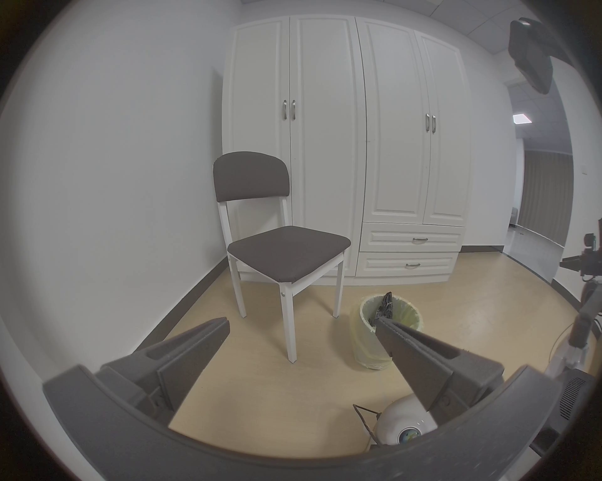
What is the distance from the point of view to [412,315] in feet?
1.64

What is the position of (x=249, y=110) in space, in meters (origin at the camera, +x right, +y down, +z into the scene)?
(-0.275, -0.714, 0.712)

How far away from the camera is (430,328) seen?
63.8 centimetres

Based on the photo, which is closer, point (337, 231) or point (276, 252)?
point (276, 252)

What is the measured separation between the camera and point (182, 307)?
2.498 feet

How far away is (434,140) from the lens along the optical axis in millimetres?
668

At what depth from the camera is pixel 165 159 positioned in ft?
2.06

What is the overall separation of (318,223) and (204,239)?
2.527 ft

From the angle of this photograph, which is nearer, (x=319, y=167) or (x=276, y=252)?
(x=276, y=252)

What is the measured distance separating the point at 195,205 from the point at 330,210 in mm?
836

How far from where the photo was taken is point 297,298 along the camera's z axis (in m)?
0.96

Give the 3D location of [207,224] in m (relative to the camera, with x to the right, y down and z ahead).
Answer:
(-0.654, -0.117, 1.042)

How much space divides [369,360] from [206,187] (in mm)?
1308

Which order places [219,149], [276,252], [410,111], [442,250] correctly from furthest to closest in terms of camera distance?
[219,149] > [442,250] > [410,111] > [276,252]

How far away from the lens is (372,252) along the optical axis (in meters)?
0.95

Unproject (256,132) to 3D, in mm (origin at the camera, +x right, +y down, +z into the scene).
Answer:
(-235, -583, 759)

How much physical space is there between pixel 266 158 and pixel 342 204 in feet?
1.51

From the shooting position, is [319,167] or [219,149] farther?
[219,149]

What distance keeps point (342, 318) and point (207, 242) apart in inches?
39.07

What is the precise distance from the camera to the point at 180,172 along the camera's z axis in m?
0.75

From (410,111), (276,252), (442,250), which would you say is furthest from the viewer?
(442,250)

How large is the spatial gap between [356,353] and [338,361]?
100mm

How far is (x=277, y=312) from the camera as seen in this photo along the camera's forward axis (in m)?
0.84
